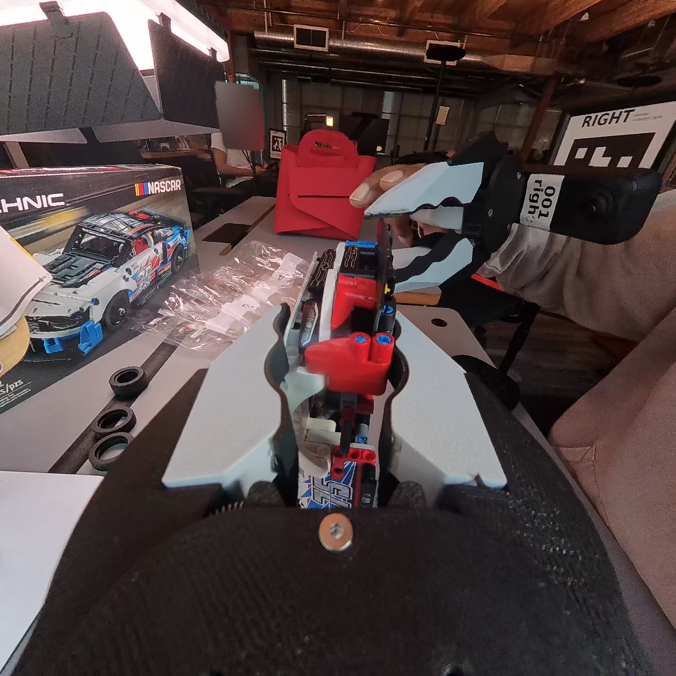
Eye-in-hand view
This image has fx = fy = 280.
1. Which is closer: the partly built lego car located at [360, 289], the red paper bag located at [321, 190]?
partly built lego car
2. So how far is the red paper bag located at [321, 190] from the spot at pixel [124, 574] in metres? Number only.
0.989
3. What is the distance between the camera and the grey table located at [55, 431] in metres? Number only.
0.349
